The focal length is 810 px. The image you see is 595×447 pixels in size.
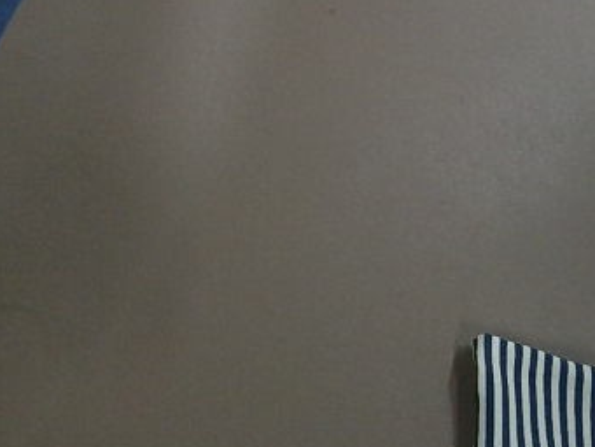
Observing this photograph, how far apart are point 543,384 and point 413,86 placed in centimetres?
13.9

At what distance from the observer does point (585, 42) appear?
1.297 feet

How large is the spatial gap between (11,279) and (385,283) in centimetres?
13.5

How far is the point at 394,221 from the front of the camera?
0.332 meters

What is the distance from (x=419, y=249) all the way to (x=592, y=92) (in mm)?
133

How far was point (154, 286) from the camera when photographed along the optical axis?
297mm

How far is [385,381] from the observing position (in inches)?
12.09

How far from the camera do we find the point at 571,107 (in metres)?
0.378

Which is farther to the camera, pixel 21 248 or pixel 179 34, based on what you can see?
pixel 179 34

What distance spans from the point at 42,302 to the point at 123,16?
4.71 inches

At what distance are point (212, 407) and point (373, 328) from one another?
0.067 metres

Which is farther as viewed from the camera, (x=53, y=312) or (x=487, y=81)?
(x=487, y=81)

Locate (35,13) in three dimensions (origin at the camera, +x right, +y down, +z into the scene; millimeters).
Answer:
(-100, -81, 323)

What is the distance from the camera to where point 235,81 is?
33.5 centimetres

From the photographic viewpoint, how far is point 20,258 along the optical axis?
0.289 meters

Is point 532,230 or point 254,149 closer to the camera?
point 254,149

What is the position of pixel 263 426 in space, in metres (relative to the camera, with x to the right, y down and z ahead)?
(-0.011, 0.070, 0.290)

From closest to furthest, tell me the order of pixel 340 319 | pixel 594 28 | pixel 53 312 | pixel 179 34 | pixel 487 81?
pixel 53 312 < pixel 340 319 < pixel 179 34 < pixel 487 81 < pixel 594 28

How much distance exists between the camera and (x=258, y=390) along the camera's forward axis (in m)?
0.294

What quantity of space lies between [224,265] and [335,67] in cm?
10.3

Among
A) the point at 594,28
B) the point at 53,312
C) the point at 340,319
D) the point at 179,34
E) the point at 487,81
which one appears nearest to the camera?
the point at 53,312

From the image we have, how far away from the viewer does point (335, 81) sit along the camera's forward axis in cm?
34.8

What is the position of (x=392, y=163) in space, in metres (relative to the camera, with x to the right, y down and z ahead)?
(0.040, -0.025, 0.341)
